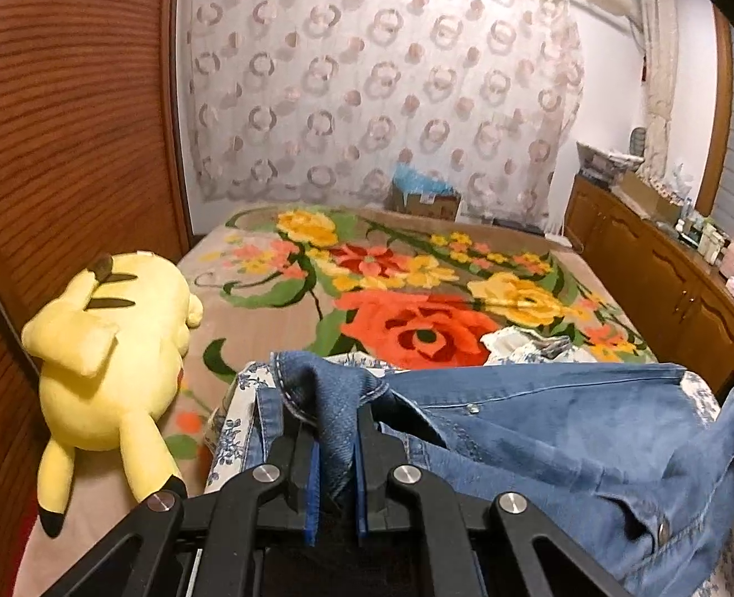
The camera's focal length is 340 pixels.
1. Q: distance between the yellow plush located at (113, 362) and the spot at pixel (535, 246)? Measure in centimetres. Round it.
Close to 142 centimetres.
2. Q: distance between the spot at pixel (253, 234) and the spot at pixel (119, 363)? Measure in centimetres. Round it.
Close to 72 centimetres.
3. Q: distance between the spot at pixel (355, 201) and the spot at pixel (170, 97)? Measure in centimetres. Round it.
Close to 126 centimetres.
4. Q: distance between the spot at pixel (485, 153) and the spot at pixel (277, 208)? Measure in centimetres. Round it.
Close to 125 centimetres.
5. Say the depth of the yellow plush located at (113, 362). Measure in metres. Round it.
0.35 metres or so.
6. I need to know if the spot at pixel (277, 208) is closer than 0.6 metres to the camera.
No.
